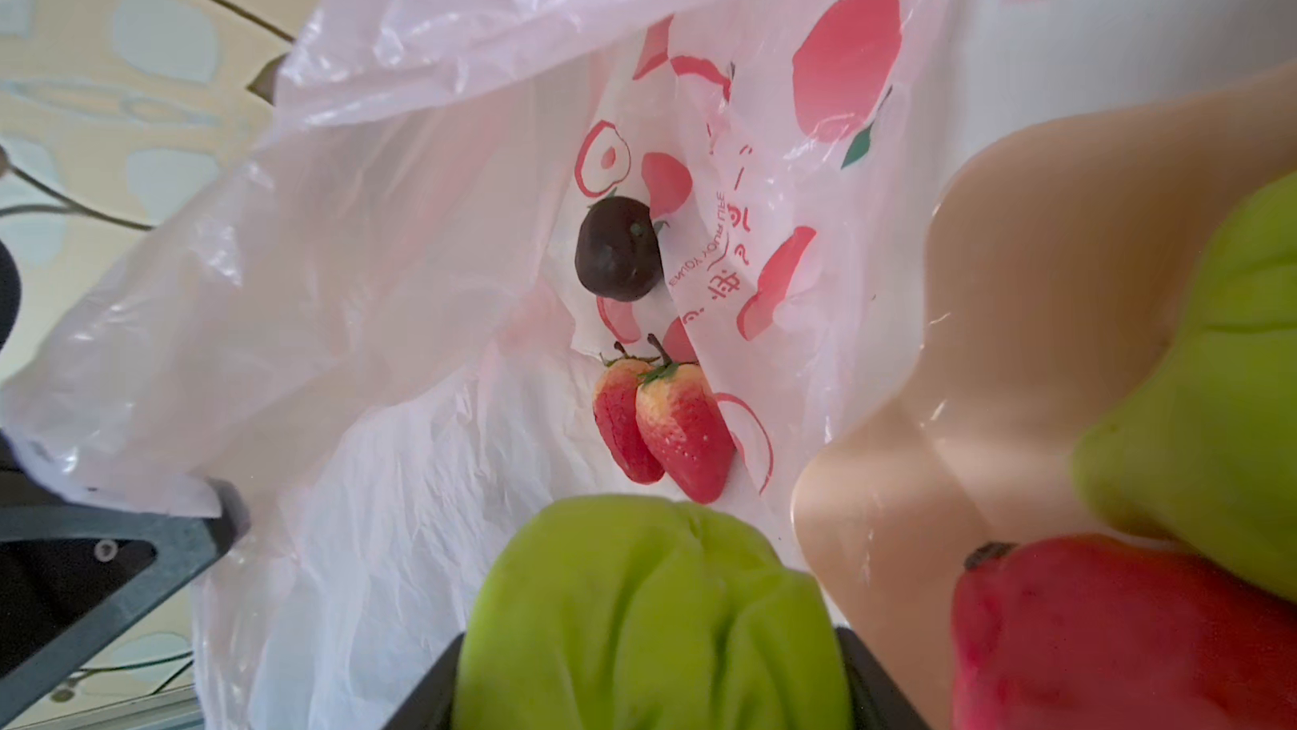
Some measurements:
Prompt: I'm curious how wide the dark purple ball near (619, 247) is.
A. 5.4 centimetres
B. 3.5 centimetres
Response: A

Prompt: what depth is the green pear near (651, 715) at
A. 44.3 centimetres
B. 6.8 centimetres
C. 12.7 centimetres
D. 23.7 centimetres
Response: B

